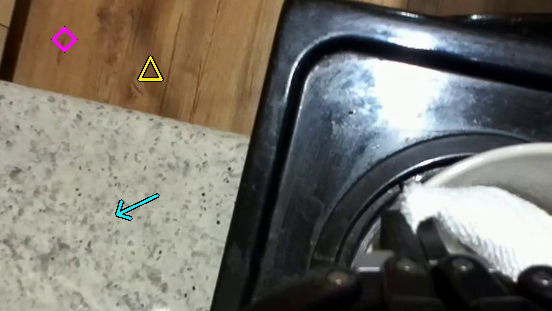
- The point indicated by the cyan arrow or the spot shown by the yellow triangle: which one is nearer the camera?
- The point indicated by the cyan arrow.
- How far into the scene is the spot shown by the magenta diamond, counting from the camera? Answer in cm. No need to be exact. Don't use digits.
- One hundred thirty-seven centimetres.
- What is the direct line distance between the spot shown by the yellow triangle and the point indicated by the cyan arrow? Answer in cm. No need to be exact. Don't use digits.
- One hundred four centimetres.
